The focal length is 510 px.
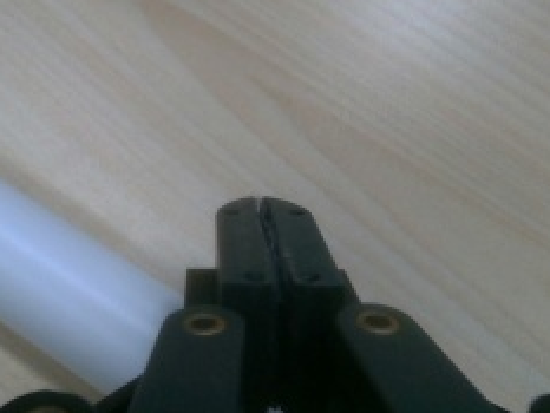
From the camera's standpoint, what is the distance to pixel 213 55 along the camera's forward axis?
15.6cm

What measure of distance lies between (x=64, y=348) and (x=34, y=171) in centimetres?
6.1

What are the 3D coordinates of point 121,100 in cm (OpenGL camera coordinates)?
(-4.4, 3.1, -14.3)

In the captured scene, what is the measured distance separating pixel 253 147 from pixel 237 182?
0.040ft

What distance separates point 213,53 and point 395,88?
5.7 centimetres

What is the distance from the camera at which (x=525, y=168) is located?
0.162 meters

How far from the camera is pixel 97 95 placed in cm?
14.2

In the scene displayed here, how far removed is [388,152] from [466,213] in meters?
0.027

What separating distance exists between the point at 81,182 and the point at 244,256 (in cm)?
6.7

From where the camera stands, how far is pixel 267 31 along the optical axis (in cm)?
16.3

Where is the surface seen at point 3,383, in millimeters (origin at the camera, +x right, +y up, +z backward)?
(-62, -40, -110)

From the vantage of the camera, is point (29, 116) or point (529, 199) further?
point (529, 199)

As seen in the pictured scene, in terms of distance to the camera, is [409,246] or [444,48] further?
[444,48]

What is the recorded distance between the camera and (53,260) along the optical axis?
90 mm

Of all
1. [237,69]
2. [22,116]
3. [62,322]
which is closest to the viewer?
[62,322]

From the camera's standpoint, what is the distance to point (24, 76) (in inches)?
5.48

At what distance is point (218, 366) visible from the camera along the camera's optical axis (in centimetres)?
6.4

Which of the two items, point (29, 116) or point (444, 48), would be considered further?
point (444, 48)

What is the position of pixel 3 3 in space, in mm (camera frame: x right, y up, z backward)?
(-83, 62, -147)

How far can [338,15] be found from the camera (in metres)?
0.172

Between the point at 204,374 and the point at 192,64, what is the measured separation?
4.40 inches

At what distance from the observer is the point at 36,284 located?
0.088m

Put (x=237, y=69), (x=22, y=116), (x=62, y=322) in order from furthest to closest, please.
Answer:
(x=237, y=69)
(x=22, y=116)
(x=62, y=322)
